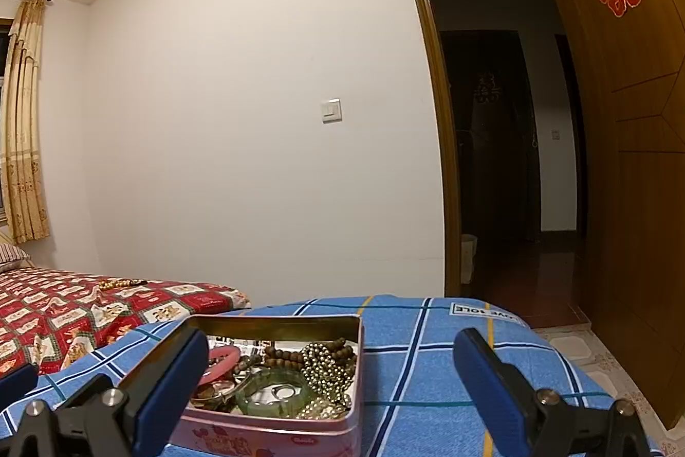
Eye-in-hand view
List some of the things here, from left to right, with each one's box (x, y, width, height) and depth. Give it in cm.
pink bangle: [199, 345, 41, 40], 27.7 cm
green jade bangle: [235, 368, 77, 50], 22.6 cm
brown bead bracelet: [264, 346, 40, 25], 27.3 cm
silver bead necklace: [301, 343, 50, 67], 25.4 cm
white light switch: [321, 99, 21, 24], 126.5 cm
wooden door: [440, 30, 100, 211], 235.7 cm
white trash bin: [460, 234, 17, 50], 192.5 cm

